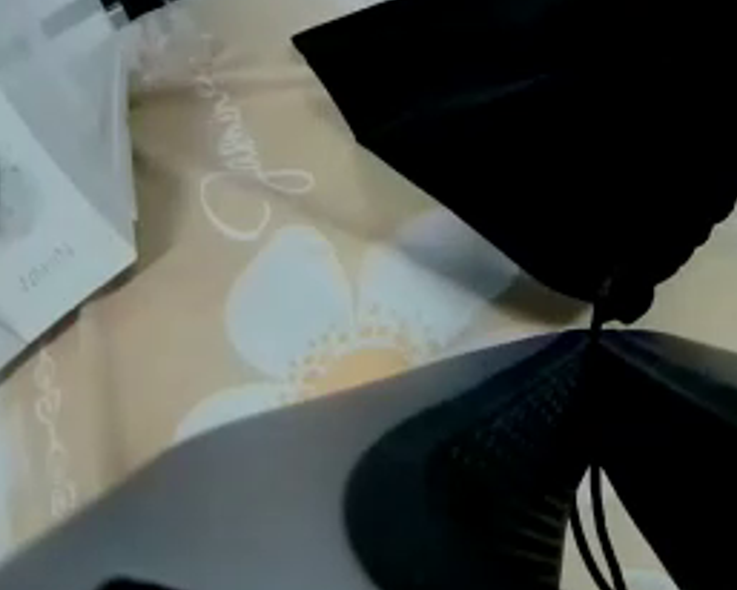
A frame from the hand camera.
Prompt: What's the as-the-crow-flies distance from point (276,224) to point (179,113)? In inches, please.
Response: My estimate is 6.3 inches.

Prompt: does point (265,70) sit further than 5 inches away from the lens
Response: yes

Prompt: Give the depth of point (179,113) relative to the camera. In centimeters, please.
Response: 31.8 centimeters, roughly.

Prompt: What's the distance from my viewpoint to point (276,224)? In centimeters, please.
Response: Around 22.5 centimeters.

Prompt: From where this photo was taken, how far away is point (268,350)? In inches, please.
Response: Close to 7.5 inches.

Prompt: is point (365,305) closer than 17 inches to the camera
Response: yes

